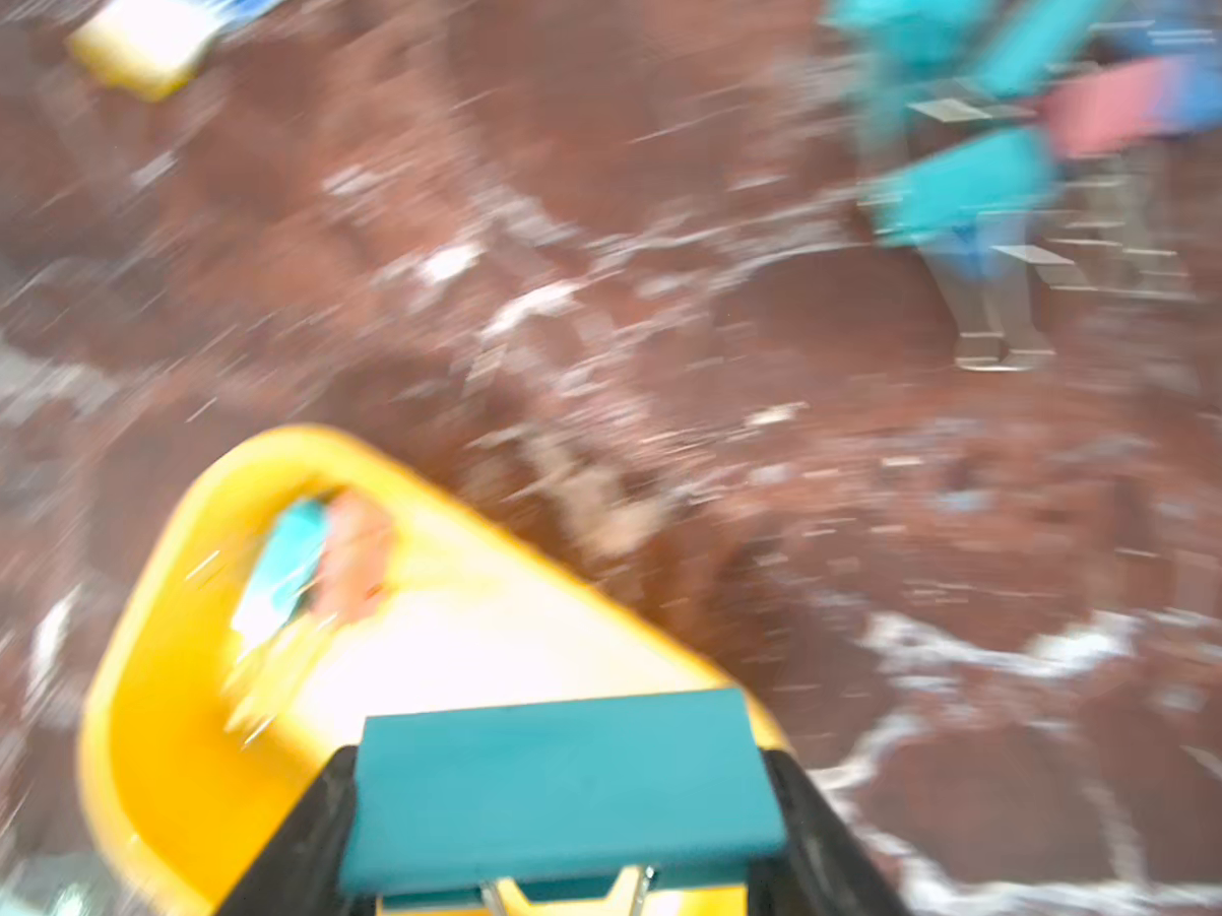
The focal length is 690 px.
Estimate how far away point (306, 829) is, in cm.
7.7
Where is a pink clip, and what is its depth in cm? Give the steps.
Pixel: (1102, 111)
Endpoints: (1104, 68), (1129, 145)
Apparent size = sqrt((1129 - 1104)^2 + (145 - 68)^2) = 81 px
True size ≈ 2.9 cm
Distance = focal length * true size / apparent size = 690 * 2.9 / 81 = 24.7 cm
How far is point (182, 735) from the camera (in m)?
0.288
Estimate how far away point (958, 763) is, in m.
0.257
